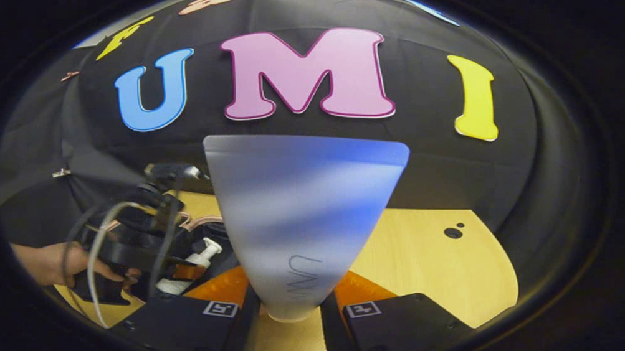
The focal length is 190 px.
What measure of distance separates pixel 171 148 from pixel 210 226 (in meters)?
0.34

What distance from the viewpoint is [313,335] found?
16.8 centimetres

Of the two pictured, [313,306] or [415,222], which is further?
[415,222]

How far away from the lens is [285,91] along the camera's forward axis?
364 mm

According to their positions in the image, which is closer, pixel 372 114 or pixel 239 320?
pixel 239 320

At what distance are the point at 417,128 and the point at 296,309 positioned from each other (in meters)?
0.44

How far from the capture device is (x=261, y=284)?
0.07m

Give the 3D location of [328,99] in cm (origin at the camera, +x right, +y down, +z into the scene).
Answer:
(3.9, -18.3, 36.6)

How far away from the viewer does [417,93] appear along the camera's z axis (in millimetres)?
326

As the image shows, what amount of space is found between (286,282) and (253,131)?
0.41m

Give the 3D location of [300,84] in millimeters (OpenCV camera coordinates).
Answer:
(-17, -220, 354)

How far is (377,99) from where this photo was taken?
35.2cm

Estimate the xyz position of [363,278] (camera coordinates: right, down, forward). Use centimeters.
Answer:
(3.7, 7.5, 10.3)

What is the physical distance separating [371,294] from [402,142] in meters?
0.39

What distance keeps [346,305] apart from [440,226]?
500 millimetres

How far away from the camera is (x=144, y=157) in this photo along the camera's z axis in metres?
0.45

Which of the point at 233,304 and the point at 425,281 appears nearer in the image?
the point at 233,304

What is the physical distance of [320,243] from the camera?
2.31 inches

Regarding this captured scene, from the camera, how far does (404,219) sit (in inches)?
18.02

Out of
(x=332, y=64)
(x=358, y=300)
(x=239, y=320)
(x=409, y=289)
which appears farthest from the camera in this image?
(x=332, y=64)

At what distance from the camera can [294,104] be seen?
0.38 meters

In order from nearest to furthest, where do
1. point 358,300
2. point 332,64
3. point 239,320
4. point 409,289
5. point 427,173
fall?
point 239,320
point 358,300
point 409,289
point 332,64
point 427,173

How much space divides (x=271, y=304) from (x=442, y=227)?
1.701 ft
